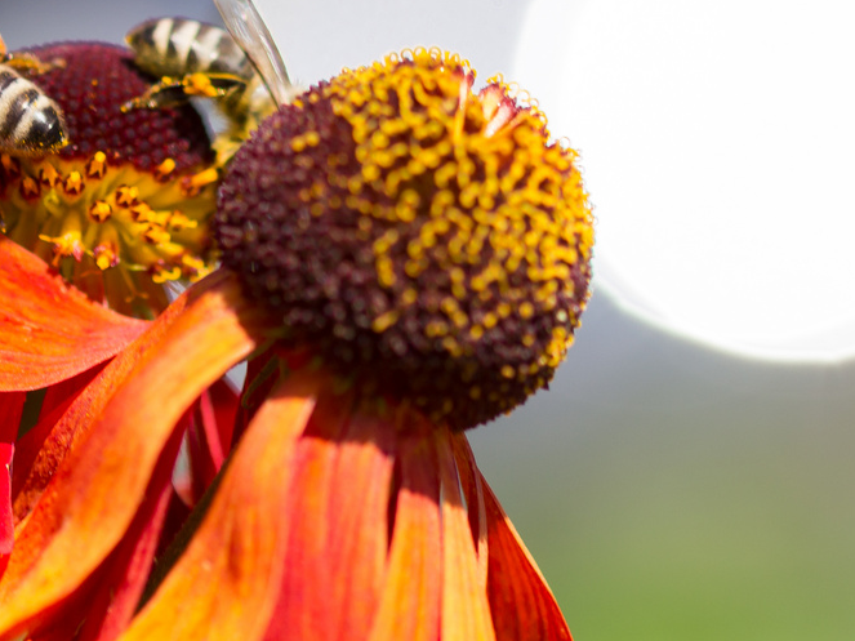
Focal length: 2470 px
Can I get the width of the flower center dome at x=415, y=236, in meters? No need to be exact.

0.02 meters

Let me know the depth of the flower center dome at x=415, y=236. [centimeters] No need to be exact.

14 centimeters

